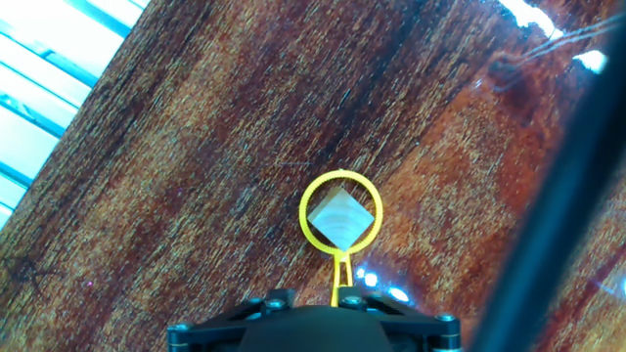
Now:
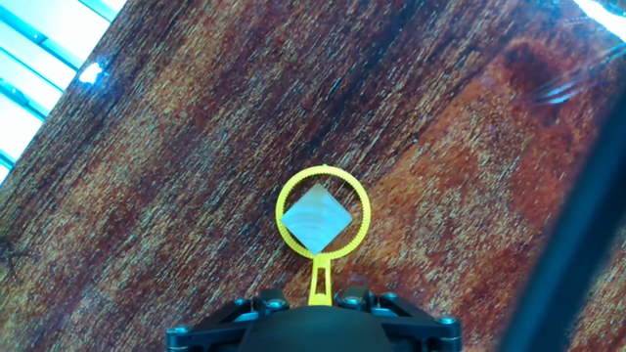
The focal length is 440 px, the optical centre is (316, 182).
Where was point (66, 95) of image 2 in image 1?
[82, 111]
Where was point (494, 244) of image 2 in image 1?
[485, 230]
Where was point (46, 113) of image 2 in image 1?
[60, 130]
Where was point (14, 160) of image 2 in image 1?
[29, 180]
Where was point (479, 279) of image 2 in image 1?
[474, 260]
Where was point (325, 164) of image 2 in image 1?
[341, 169]
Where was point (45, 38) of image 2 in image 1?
[51, 52]
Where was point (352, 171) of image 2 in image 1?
[364, 173]
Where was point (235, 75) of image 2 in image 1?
[252, 88]
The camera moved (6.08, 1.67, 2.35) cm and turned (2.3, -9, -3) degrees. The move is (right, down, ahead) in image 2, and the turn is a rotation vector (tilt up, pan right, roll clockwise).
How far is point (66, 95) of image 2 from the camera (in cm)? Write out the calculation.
Match in image 1: (82, 111)
Lens distortion: small
With the camera's turn undone = (82, 111) rotated by (-2.3, 9, 3) degrees = (169, 124)
Shift in x = 169 - 66 = 103 px
Pixels from centre = 169 - 316 = -147 px
Depth = (focal length * move right - pixels from centre * move ahead) / shift = (440 * 6.08 - (-147) * 2.35) / 103 = (2675.2 - (-345.45)) / 103 = 3020.65 / 103 = 29.3 cm
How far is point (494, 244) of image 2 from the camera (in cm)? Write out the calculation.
Match in image 1: (485, 230)
Lens distortion: small
With the camera's turn undone = (485, 230) rotated by (-2.3, 9, 3) degrees = (568, 264)
Shift in x = 568 - 494 = 74 px
Pixels from centre = 568 - 316 = 252 px
Depth = (focal length * move right - pixels from centre * move ahead) / shift = (440 * 6.08 - 252 * 2.35) / 74 = (2675.2 - 592.2) / 74 = 2083 / 74 = 28.1 cm
